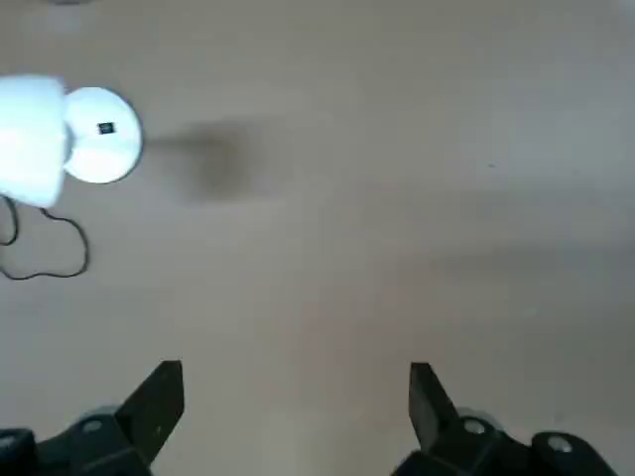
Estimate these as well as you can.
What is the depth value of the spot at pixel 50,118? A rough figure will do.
It's about 0.29 m away.
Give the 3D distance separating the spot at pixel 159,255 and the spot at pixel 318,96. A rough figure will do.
Looks like 0.34 m.
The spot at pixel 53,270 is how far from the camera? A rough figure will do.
I'd estimate 0.62 m.
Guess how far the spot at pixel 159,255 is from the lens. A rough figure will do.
Roughly 0.60 m from the viewpoint.
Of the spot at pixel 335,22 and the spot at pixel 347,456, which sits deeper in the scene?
Farther: the spot at pixel 347,456
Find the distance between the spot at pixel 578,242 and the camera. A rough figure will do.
Estimated at 0.54 m.
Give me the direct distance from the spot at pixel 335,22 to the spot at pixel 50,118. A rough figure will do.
It's about 0.39 m.
